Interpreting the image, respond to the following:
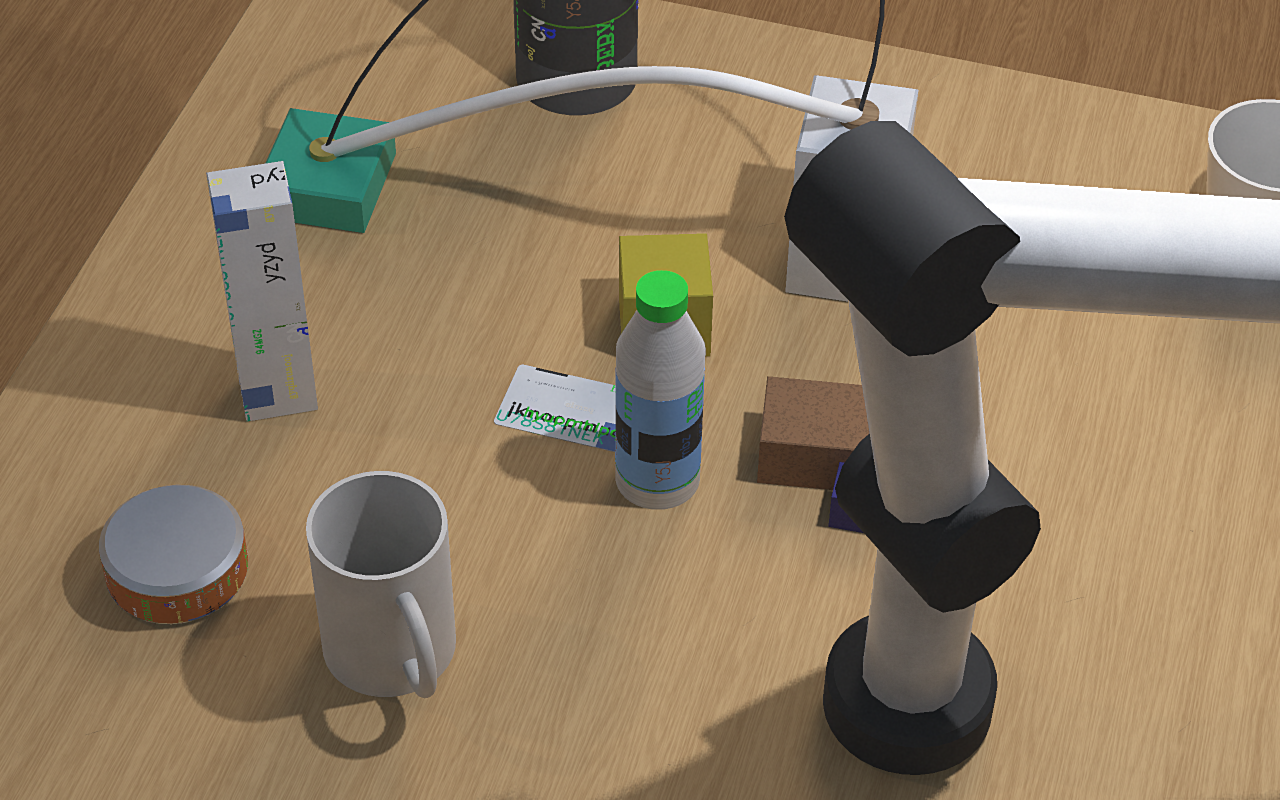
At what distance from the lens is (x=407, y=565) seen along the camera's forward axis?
148.5cm

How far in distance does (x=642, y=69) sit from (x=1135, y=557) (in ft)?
1.398

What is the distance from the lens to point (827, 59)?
1842 mm

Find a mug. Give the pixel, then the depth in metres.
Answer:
(388, 611), 1.398 metres

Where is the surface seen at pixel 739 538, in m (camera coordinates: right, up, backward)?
(0.061, -0.084, -1.538)

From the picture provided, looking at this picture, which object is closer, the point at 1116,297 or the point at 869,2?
the point at 1116,297

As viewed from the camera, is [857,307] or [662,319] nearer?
[857,307]

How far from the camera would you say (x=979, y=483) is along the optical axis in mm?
1275

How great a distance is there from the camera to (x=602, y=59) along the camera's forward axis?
1.765 meters

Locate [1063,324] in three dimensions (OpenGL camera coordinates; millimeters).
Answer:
(279, 50, -1664)

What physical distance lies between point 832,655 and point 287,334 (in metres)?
0.392

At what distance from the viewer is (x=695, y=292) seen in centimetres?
160.0

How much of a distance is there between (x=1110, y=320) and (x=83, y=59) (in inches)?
63.00

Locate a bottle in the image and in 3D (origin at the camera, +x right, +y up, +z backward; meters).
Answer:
(659, 396), at (0.011, 0.002, -1.477)

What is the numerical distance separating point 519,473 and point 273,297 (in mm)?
188

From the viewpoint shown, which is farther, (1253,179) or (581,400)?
(1253,179)

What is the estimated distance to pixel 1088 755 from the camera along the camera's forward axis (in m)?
1.434

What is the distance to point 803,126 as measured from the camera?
1.599 metres

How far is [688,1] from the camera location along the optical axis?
2989 millimetres
